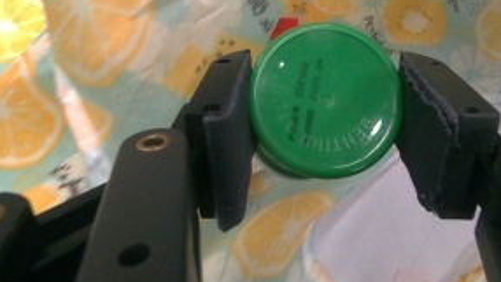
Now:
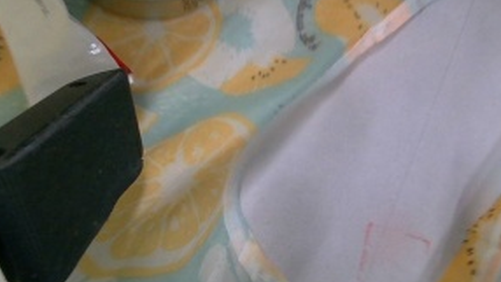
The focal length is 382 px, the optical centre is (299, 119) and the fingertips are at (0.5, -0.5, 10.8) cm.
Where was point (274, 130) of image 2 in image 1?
[345, 202]
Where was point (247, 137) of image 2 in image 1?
[331, 206]
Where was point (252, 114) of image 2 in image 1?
[334, 192]
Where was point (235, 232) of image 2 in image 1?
[307, 255]
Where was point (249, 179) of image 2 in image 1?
[322, 227]
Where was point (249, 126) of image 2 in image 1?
[332, 201]
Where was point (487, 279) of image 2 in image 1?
out of view
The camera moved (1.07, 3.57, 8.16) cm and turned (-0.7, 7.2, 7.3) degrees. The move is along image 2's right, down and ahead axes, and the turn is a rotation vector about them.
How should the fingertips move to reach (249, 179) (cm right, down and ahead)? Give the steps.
Match in image 1: (322, 227)
Lens distortion: small
Corrected for the turn = (322, 227) rotated by (0.7, -7.2, -7.3) degrees = (287, 221)
Disparity in y = 221 - 179 = 42 px
Pixels from centre = 221 - 119 = 102 px
Depth = (focal length * move down - pixels from centre * move ahead) / disparity = (382 * 3.57 - 102 * 8.16) / 42 = (1363.74 - 832.32) / 42 = 531.42 / 42 = 12.7 cm
Right of the camera = (x - centre x) * depth / focal length = (249 - 299) * 12.7 / 382 = -1.7 cm
Down from the camera = (y - centre y) * depth / focal length = (179 - 119) * 12.7 / 382 = 2.0 cm
Offset = (right, down, depth) - fingertips = (-1.7, 2.0, 12.7) - (0.5, -0.5, 10.8) = (-2.2, 2.5, 1.9) cm
Between the fingers? no
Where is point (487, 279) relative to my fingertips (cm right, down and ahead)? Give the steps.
Match in image 1: out of view, so can't triangulate
Depth ~ 13.7 cm
Right of the camera = (x - centre x) * depth / focal length = (487 - 299) * 13.7 / 382 = 6.7 cm
Down from the camera = (y - centre y) * depth / focal length = (279 - 119) * 13.7 / 382 = 5.7 cm
Offset = (right, down, depth) - fingertips = (6.7, 5.7, 13.7) - (0.5, -0.5, 10.8) = (6.2, 6.2, 2.9) cm
Between the fingers? no
